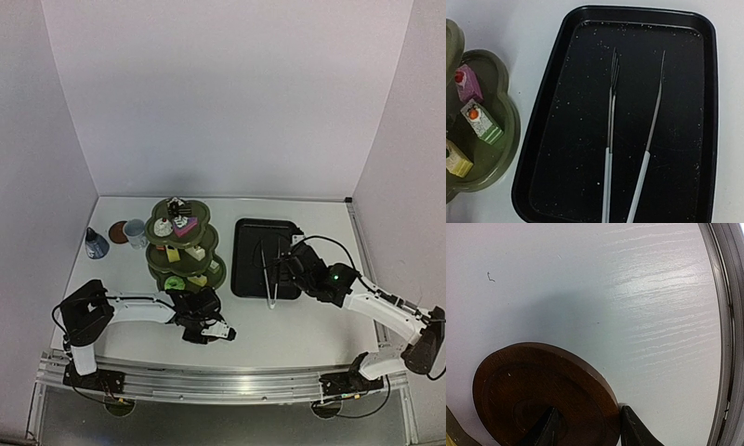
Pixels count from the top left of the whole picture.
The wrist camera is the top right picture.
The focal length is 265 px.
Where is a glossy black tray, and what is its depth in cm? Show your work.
Location: (711, 93)
Edge pixels: (532, 112), (717, 135)
Size in the image = √((717 - 532)² + (135 - 112)²) = 186 px
Real size ≈ 24.0 cm
Distance from the camera = focal length · real size / size in the image = 265 · 24.0 / 186 = 34.2 cm
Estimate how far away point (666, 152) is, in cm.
32.8
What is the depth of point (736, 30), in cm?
38.9
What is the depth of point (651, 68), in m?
0.376
